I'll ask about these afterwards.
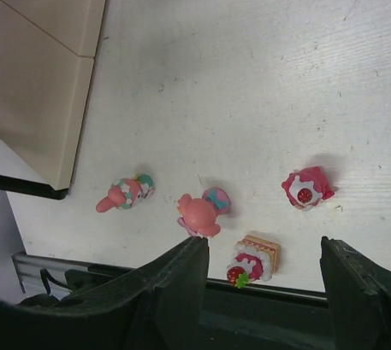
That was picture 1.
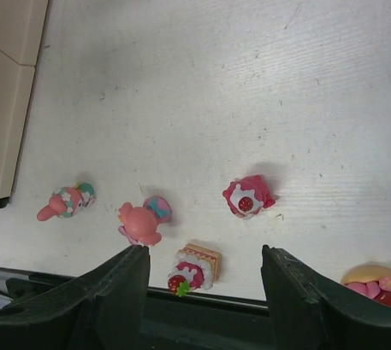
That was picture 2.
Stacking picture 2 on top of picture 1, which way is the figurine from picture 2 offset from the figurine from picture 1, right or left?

Left.

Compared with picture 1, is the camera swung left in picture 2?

No.

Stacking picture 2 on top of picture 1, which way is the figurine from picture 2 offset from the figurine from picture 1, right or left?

Left.

